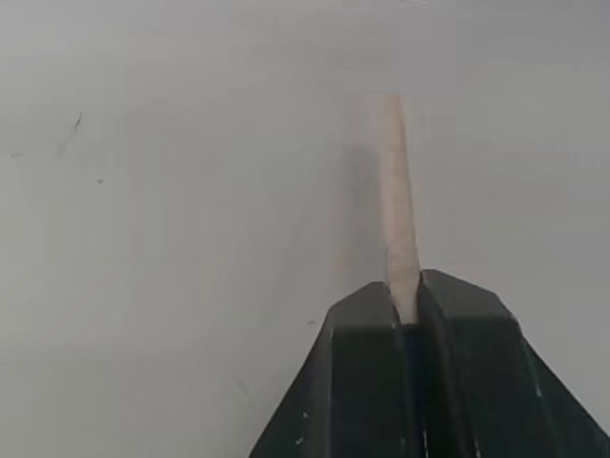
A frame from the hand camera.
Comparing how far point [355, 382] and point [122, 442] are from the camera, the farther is point [122, 442].
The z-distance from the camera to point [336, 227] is 131 mm.
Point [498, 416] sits 63 mm from the camera.
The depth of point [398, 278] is 107 mm.
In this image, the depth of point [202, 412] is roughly 111 mm.
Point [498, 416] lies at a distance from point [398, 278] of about 45 mm.
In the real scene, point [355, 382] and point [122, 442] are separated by 55 mm, point to point.
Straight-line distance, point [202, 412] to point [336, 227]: 42 mm.
